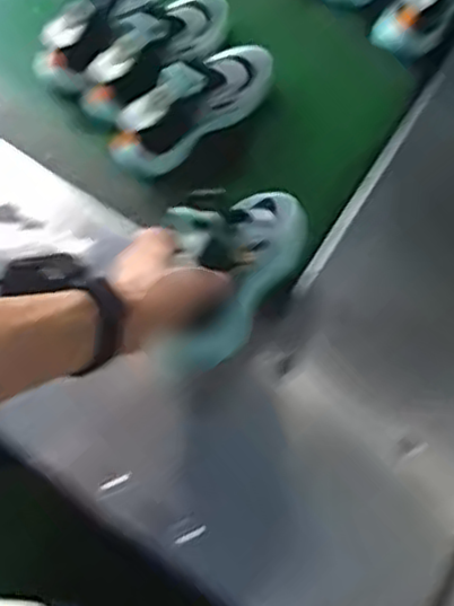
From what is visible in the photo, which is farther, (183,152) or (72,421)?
(183,152)

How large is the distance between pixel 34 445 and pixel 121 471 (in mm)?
83

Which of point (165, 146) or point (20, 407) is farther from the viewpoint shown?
point (165, 146)

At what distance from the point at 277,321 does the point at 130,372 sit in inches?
6.15

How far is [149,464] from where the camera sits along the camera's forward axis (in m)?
0.759

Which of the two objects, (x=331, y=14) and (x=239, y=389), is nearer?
(x=239, y=389)

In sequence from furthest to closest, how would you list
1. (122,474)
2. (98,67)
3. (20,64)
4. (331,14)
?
(331,14)
(20,64)
(98,67)
(122,474)

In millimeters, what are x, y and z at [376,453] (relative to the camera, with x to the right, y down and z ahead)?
(140, 139, 784)

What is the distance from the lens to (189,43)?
0.880 meters

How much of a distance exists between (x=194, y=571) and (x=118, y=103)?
0.473 metres

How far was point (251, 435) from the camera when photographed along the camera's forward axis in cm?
77.9

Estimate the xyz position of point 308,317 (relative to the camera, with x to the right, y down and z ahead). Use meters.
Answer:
(0.082, 0.014, 0.821)

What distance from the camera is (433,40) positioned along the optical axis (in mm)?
962

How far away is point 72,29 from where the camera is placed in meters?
0.840

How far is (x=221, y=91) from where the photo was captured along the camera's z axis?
2.806 feet

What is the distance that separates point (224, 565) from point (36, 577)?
0.488 m

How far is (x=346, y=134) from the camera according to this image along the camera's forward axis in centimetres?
94.3

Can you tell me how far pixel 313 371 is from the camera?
804 millimetres

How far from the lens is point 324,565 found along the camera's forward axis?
2.445ft

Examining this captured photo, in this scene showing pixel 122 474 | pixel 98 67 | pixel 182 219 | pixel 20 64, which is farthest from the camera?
pixel 20 64

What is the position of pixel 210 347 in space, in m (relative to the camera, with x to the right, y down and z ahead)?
(-0.014, 0.036, 0.683)

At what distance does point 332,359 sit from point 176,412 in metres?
0.165

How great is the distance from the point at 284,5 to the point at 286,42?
0.066 metres
